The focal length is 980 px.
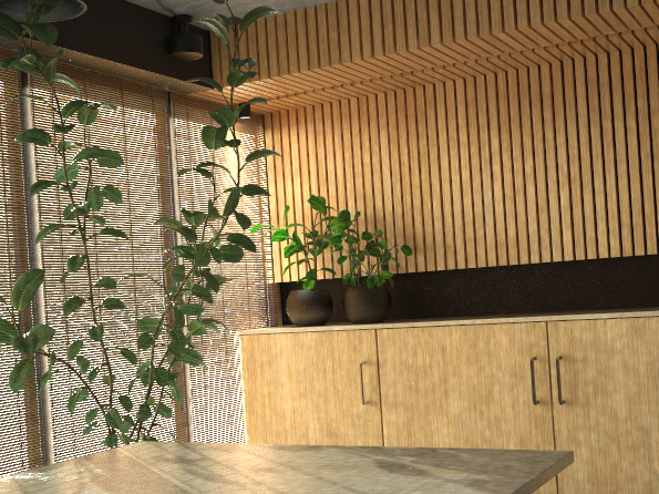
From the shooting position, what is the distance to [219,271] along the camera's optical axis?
754 centimetres

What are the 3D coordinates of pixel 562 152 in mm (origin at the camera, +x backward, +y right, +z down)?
(-7220, 1657, -672)

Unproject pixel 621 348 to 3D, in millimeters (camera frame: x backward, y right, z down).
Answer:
(-6417, 1866, 653)

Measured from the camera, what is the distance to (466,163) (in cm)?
753

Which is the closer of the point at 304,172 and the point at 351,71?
the point at 351,71

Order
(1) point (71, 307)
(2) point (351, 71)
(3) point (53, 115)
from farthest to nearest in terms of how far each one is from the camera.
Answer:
(2) point (351, 71) > (3) point (53, 115) > (1) point (71, 307)

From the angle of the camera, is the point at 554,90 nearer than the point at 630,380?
No

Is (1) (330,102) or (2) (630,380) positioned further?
(1) (330,102)

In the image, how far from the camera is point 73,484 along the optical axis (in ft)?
10.4

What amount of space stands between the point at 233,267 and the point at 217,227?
36 centimetres

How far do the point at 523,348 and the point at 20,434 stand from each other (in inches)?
131

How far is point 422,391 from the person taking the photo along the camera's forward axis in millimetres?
7015

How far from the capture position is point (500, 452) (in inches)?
133

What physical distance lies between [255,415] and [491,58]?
3.19m

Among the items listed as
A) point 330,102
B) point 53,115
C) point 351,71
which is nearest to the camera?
point 53,115

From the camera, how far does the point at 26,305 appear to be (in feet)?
17.0

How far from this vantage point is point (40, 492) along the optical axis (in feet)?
10.1

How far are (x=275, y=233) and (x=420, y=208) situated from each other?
1141mm

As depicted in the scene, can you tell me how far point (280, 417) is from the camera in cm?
753

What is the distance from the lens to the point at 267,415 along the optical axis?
758 cm

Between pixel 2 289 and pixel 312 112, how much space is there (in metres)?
3.43

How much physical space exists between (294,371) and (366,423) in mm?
698

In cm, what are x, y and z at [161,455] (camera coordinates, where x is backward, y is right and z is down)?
(-370, -65, 80)
